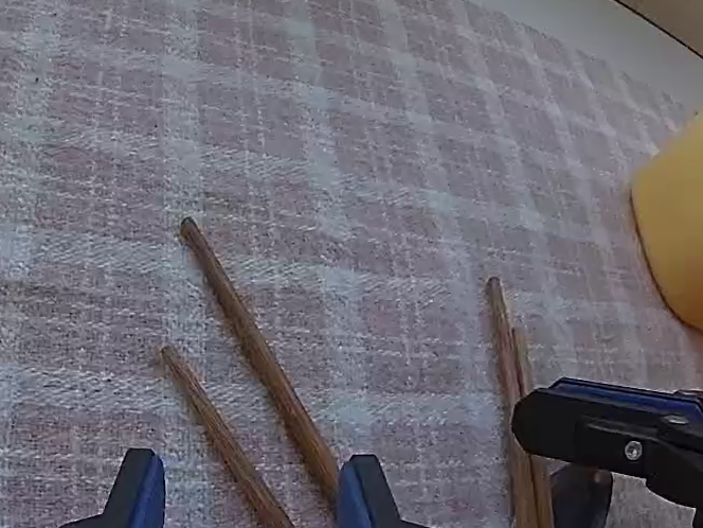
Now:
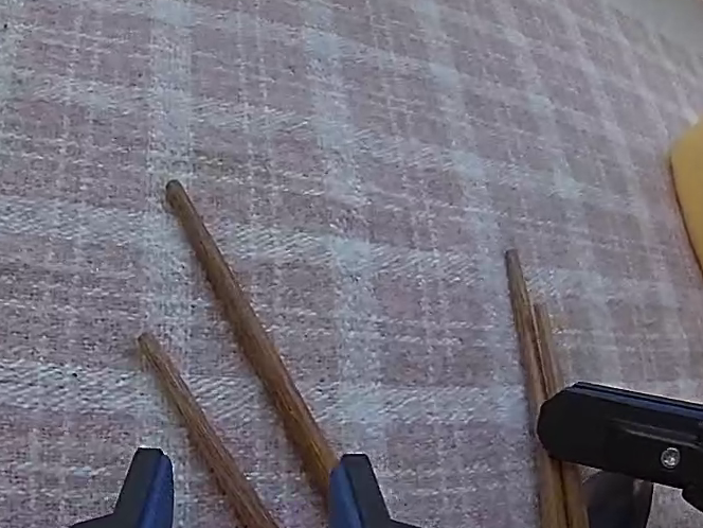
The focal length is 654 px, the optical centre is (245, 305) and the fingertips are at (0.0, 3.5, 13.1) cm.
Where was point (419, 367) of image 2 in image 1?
[399, 376]
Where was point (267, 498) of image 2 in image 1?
[272, 486]
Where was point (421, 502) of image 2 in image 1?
[404, 491]
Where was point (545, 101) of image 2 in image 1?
[512, 143]
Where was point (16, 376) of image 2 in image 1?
[58, 382]
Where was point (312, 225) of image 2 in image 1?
[305, 256]
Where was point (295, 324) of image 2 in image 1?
[293, 340]
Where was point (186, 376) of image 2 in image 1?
[202, 382]
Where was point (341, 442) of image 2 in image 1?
[334, 439]
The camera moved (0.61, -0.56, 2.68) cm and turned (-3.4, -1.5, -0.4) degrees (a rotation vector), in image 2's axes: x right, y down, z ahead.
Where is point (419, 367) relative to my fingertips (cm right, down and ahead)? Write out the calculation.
Same point in image 1: (399, 376)
Lens distortion: small
Corrected for the turn = (399, 376) rotated by (3.4, 1.5, 0.4) degrees = (416, 338)
Parallax in y = 338 - 367 = -29 px
Pixels from centre = 338 - 305 = 33 px
Depth = (focal length * move down - pixels from centre * move ahead) / parallax = (654 * (-0.56) - 33 * 2.68) / (-29) = (-366.24 - 88.44) / (-29) = -454.68 / (-29) = 15.7 cm
Right of the camera = (x - centre x) * depth / focal length = (419 - 245) * 15.7 / 654 = 4.2 cm
Down from the camera = (y - centre y) * depth / focal length = (367 - 305) * 15.7 / 654 = 1.5 cm
From the fingertips = (right, down, depth) - fingertips = (4.2, 1.5, 15.7) - (0.0, 3.5, 13.1) = (4.2, -2.0, 2.6) cm
If I closed now, would that point be between the fingertips? no
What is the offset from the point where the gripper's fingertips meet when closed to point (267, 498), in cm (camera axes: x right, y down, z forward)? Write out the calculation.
Same point in image 1: (272, 486)
Lens distortion: small
Corrected for the turn = (272, 486) rotated by (3.4, 1.5, 0.4) degrees = (288, 445)
Parallax in y = 445 - 498 = -53 px
Pixels from centre = 445 - 305 = 140 px
Depth = (focal length * move down - pixels from centre * move ahead) / parallax = (654 * (-0.56) - 140 * 2.68) / (-53) = (-366.24 - 375.2) / (-53) = -741.44 / (-53) = 14.0 cm
Right of the camera ≈ 0.5 cm
Down from the camera ≈ 4.3 cm
From the fingertips = (right, down, depth) - fingertips = (0.5, 4.3, 14.0) - (0.0, 3.5, 13.1) = (0.5, 0.8, 0.9) cm
If I closed now, would that point be between the fingertips? maybe
